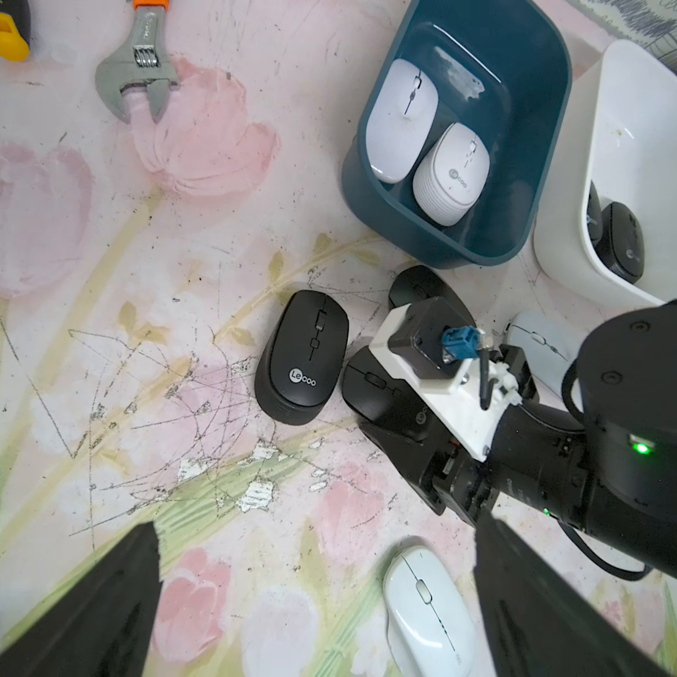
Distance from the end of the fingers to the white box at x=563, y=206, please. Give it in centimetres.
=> 39.0 cm
